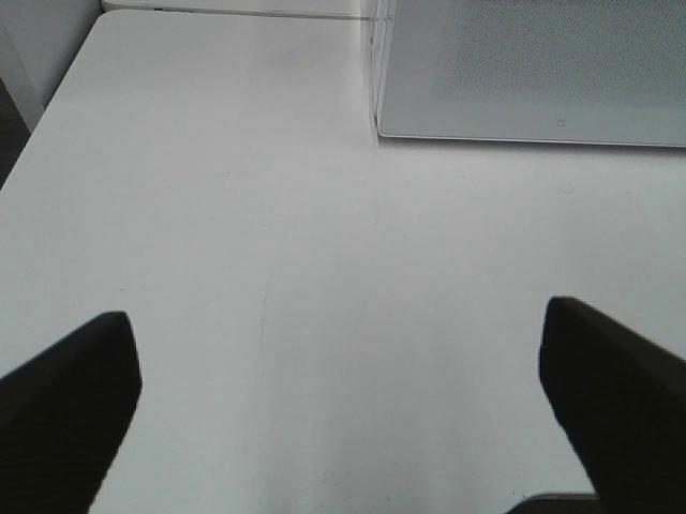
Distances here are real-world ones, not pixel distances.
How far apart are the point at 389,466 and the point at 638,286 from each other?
0.259 metres

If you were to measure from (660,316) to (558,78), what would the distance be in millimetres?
220

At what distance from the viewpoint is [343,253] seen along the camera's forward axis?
454 mm

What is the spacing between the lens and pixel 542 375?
12.4 centimetres

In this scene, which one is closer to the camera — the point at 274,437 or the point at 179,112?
the point at 274,437

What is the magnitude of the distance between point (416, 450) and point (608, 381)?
0.281m

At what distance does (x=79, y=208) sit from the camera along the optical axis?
0.475 metres

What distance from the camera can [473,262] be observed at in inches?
17.81

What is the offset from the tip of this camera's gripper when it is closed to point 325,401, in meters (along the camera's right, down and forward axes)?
(-0.011, 0.086, 0.251)

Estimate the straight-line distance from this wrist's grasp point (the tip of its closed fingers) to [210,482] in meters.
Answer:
0.263

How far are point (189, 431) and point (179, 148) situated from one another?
28.4cm

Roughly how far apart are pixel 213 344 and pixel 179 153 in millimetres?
216

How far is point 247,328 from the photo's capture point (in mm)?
406

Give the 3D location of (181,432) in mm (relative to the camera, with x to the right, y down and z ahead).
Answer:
(-106, 133, 356)

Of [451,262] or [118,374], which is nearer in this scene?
[118,374]

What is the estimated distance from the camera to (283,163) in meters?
0.521

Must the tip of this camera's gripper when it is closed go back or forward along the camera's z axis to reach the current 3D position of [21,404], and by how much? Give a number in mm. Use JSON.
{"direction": "back", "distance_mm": 40}

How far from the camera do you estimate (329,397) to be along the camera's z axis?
37.4cm

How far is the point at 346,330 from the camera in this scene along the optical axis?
0.408 m

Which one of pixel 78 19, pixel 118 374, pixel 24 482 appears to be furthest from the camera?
pixel 78 19

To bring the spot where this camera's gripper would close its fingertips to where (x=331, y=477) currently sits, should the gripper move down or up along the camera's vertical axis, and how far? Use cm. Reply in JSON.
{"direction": "down", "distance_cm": 12.4}

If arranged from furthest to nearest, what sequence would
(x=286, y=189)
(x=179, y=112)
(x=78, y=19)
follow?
(x=78, y=19) > (x=179, y=112) > (x=286, y=189)

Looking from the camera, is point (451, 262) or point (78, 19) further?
point (78, 19)

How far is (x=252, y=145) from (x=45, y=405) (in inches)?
18.40

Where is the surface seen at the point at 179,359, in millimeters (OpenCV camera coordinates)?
(-118, 92, 388)

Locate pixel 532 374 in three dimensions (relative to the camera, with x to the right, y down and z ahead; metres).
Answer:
(0.140, 0.103, 0.391)

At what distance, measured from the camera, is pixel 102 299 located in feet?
1.369
